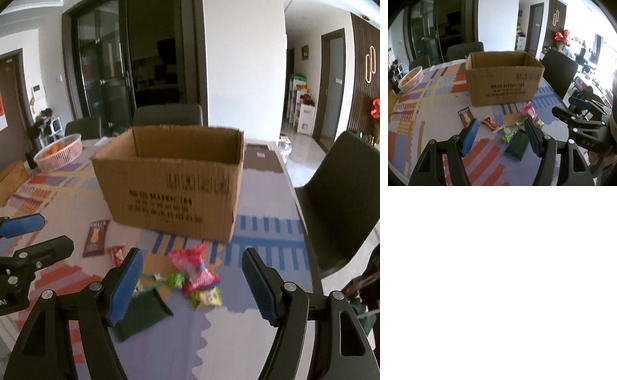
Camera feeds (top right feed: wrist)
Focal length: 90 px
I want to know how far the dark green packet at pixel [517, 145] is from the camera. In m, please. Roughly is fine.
0.22 metres.
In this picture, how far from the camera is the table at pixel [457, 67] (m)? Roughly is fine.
0.52 metres.
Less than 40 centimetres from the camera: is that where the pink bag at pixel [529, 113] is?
Yes.
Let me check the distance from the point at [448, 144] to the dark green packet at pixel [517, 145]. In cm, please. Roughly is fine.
20 centimetres.
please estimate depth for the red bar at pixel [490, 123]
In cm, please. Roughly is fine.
25 centimetres.
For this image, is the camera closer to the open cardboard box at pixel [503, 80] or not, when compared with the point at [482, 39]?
Yes.
